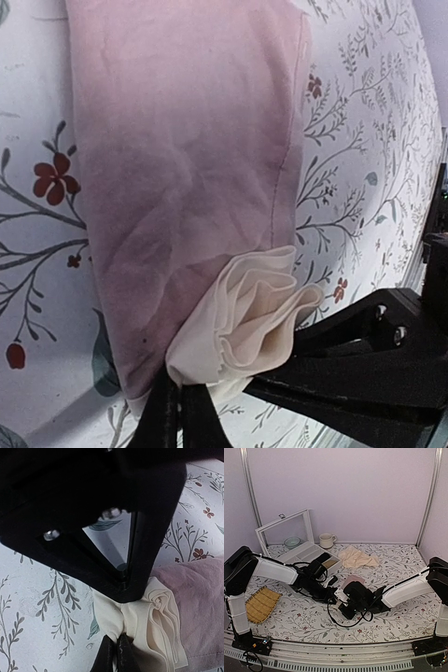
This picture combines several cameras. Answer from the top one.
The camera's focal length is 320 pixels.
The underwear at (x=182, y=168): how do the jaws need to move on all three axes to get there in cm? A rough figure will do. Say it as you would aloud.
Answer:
right zero centimetres, up six centimetres, forward three centimetres
